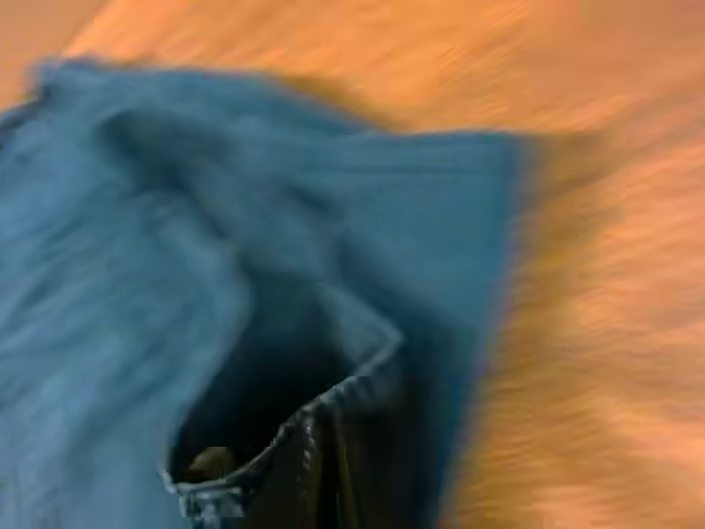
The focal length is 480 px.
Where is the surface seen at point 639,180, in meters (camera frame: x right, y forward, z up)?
(0.072, 0.122, 0.021)

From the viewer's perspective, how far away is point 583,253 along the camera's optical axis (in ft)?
0.409

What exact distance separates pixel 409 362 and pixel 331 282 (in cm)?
3.4

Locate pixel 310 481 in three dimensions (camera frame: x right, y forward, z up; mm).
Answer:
(-6, 69, -31)

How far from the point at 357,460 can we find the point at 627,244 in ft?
0.292

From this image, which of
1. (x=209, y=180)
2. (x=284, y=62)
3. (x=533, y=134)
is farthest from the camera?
(x=284, y=62)

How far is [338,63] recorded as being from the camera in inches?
7.09

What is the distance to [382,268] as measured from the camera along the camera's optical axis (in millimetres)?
140

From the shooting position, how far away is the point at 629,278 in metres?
0.118

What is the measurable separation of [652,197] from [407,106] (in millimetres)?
79

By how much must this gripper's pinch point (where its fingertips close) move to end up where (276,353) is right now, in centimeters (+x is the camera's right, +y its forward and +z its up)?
(-2.0, 5.0, 0.8)

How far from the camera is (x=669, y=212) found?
0.384ft

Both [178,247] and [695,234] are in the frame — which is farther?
[178,247]

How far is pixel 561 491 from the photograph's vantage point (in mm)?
117

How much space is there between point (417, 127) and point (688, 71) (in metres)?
0.073

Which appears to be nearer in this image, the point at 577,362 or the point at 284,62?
the point at 577,362

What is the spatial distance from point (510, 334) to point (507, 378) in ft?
0.038

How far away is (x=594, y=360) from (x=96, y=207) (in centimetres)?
19.3

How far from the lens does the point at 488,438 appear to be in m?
0.128

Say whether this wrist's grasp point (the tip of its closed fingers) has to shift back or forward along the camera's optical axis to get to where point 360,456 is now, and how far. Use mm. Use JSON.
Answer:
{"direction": "back", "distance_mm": 20}

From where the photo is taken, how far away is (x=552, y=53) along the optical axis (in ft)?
0.456

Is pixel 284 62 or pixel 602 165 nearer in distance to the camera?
pixel 602 165

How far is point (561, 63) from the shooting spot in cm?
13.7

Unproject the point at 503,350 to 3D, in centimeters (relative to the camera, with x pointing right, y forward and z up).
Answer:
(4.1, 13.0, -2.3)

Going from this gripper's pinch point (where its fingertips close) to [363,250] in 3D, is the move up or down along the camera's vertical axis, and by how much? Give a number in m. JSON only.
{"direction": "up", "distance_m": 0.039}

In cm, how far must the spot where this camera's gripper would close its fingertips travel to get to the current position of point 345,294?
5.4

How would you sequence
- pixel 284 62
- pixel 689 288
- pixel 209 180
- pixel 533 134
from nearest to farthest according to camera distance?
pixel 689 288 → pixel 533 134 → pixel 209 180 → pixel 284 62
